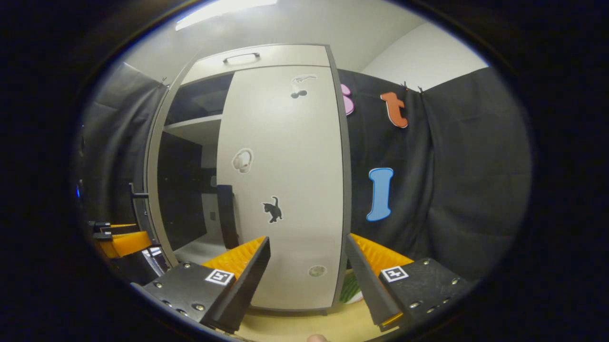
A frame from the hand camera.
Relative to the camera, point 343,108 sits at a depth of 30.0 centimetres.
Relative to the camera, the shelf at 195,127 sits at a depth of 34.3 centimetres.
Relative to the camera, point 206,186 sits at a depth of 54.9 centimetres.
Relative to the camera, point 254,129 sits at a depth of 29.0 centimetres.
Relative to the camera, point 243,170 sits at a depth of 28.6 centimetres.
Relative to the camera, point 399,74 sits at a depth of 96.1 centimetres.
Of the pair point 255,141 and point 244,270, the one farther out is point 255,141.
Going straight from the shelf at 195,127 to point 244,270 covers 44.9 centimetres.
